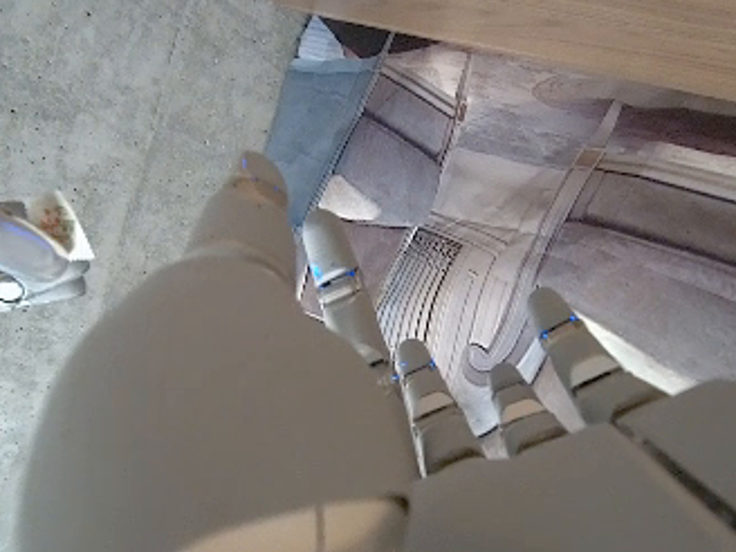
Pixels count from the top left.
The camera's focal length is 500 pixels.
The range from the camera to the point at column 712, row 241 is 42.5 centimetres.
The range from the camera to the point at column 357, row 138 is 76.4 centimetres.
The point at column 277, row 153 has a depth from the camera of 92.5 centimetres.
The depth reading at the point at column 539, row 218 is 54.6 centimetres.
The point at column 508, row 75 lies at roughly 62.0 centimetres from the camera.
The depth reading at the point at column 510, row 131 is 61.5 centimetres.
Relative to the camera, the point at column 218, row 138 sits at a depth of 92.8 centimetres.
